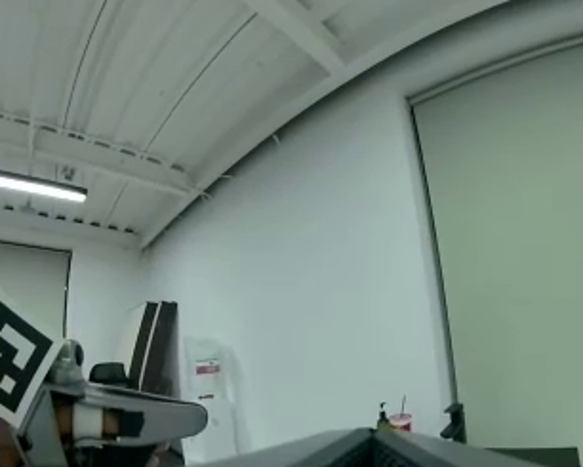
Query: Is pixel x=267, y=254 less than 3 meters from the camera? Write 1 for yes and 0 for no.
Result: 1
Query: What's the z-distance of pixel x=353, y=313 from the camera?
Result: 1.30 meters
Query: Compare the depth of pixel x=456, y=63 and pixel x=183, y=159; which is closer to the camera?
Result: Pixel x=456, y=63
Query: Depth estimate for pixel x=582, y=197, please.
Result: 0.76 meters
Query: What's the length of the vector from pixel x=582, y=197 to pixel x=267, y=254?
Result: 1.74 meters
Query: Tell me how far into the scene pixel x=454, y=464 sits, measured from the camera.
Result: 0.05 meters
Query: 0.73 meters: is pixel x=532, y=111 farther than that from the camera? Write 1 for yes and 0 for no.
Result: 1
